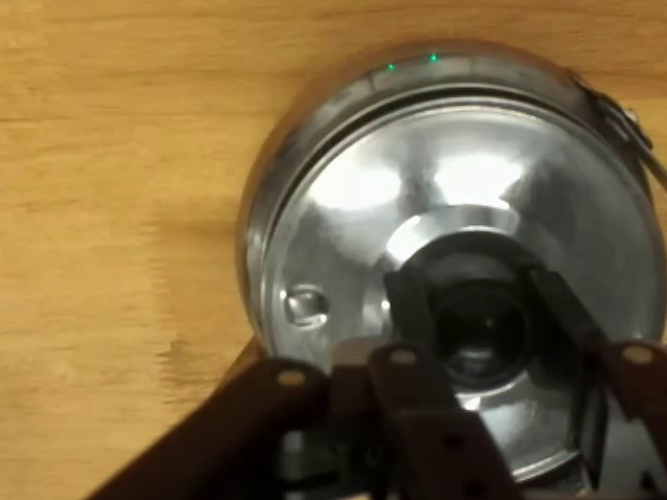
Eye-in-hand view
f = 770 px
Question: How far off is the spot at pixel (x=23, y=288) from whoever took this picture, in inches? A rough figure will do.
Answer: 11 in.

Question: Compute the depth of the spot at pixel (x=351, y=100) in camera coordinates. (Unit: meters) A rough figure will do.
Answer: 0.17 m.

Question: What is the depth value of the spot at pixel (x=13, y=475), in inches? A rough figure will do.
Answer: 12 in.

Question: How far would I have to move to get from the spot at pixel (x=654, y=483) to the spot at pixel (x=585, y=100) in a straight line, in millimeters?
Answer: 101 mm.

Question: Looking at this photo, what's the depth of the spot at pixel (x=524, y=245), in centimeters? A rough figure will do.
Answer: 17 cm.

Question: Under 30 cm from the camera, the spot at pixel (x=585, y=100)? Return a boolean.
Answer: True

